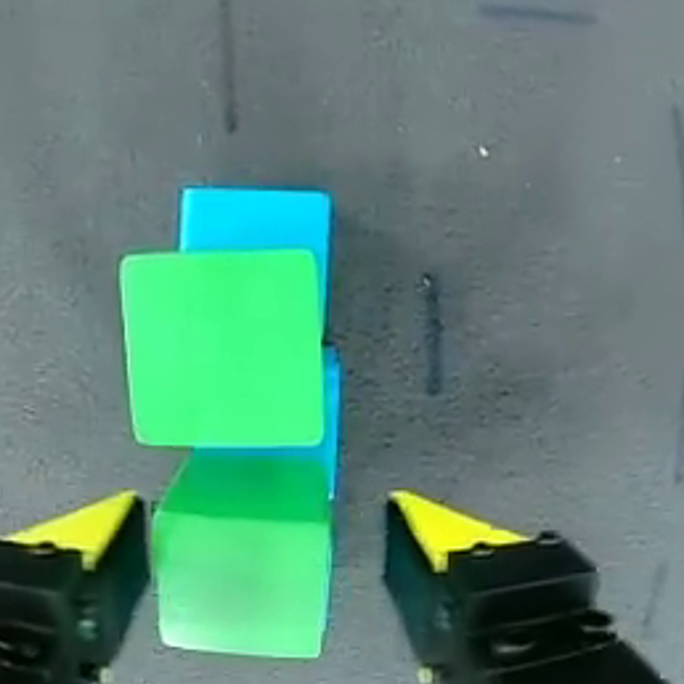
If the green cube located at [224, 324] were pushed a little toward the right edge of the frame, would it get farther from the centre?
no
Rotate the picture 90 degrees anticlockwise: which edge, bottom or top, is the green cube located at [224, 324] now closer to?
bottom
